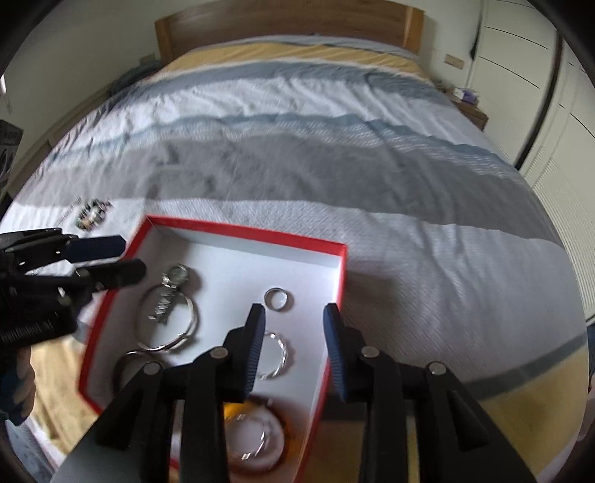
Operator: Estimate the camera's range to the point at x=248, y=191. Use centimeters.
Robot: 26.3 centimeters
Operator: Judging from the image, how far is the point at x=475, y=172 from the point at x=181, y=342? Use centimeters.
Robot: 50.1 centimeters
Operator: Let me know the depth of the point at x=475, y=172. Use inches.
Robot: 11.9 inches
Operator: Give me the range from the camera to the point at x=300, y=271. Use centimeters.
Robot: 20.3 centimeters
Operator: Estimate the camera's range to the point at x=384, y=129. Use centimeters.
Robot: 36.0 centimeters
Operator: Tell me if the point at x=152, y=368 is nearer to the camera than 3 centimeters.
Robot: no
